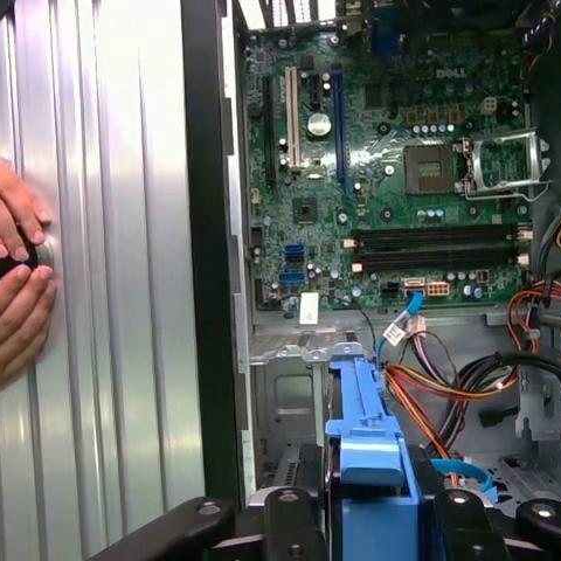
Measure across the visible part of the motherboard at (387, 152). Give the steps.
Physical size ≈ 22.7 cm
Edge pixels: (386, 43), (390, 304)
Size in pixels = √((390 - 386)² + (304 - 43)²) = 261 px
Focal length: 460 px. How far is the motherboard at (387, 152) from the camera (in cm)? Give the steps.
Distance = focal length × physical size / size in pixels = 460 × 22.7 / 261 = 40.0 cm
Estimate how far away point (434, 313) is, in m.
0.416
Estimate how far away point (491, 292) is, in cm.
40.7
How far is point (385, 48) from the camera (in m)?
0.399
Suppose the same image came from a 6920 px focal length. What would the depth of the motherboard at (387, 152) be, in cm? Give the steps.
Distance = focal length × physical size / size in pixels = 6920 × 22.7 / 261 = 601.9 cm
